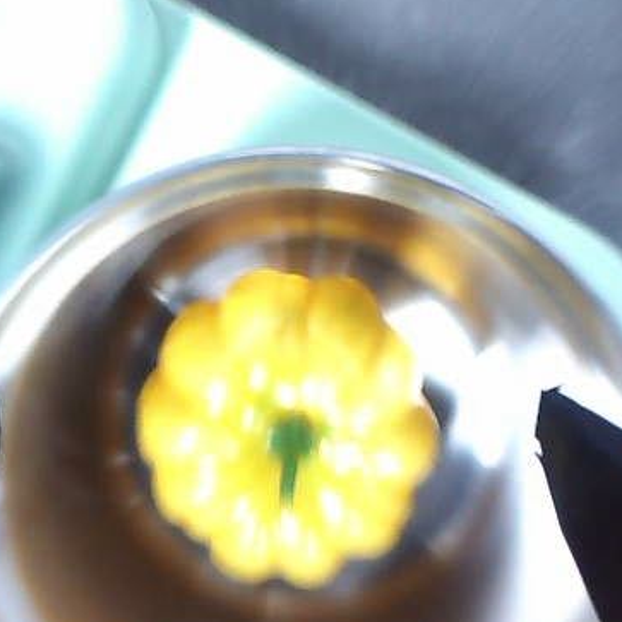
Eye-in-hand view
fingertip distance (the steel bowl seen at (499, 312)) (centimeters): 7.5
